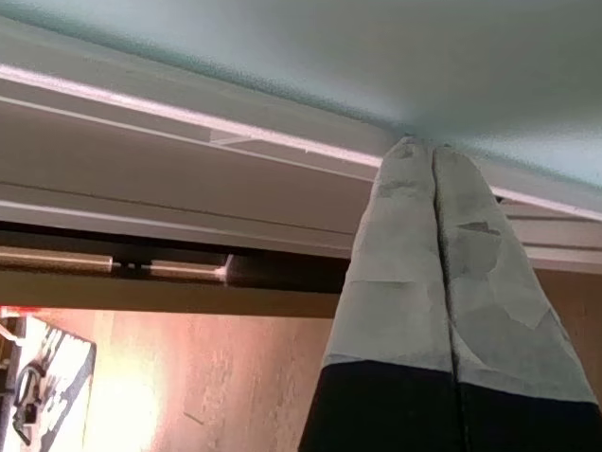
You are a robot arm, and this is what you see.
(1) What depth would a depth sensor at the camera report for pixel column 79, row 435? Report lengths in feet. Digits only.
Solution: 9
(2) Is the distance from the camera to pixel column 125, row 323 smaller than the distance from the camera to pixel column 592, row 249?
Solution: no
(3) In this picture, how far from the camera is pixel column 58, row 329? Report lengths in feet. Digits only.
Solution: 10
(4) Which is the closer of the two, pixel column 122, row 413 or pixel column 29, row 298?
Solution: pixel column 29, row 298
